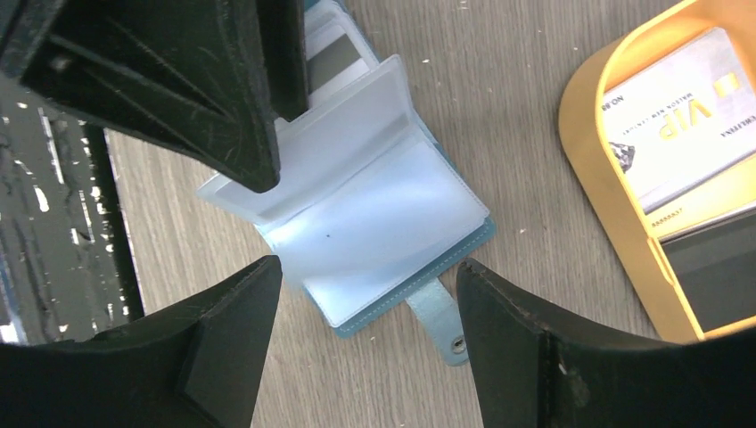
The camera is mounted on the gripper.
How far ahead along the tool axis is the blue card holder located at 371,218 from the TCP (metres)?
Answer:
0.045
